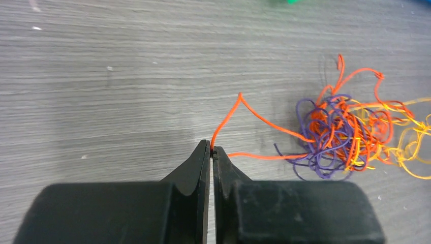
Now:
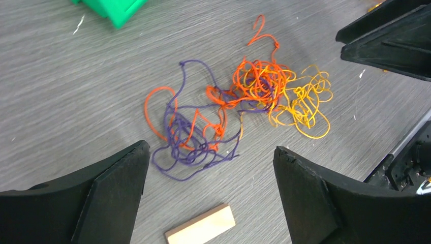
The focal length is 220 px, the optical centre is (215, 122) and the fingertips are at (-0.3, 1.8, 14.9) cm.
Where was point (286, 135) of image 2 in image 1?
[384, 175]
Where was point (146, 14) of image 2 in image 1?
[305, 3]
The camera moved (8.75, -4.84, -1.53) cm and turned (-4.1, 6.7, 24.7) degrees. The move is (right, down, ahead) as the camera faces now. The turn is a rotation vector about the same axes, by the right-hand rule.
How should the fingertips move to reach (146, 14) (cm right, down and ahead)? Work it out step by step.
Same point in image 1: (305, 3)
Lens distortion: small
With the camera's turn undone = (305, 3) rotated by (4.1, -6.7, -24.7) degrees = (219, -37)
Shift in x = 219 − 146 = 73 px
Pixels from centre = 219 − 215 = 4 px
Depth = (focal length × move right − pixels from centre × move ahead) / shift = (220 × 8.75 − 4 × (-1.53)) / 73 = (1925 − (-6.12)) / 73 = 1931.12 / 73 = 26.5 cm
Right of the camera ≈ -8.4 cm
Down from the camera ≈ -13.1 cm
From the fingertips = (right, down, depth) − fingertips = (-8.4, -13.1, 26.5) − (-0.3, 1.8, 14.9) = (-8.1, -14.9, 11.6) cm
If I closed now, would that point be between the fingertips? no
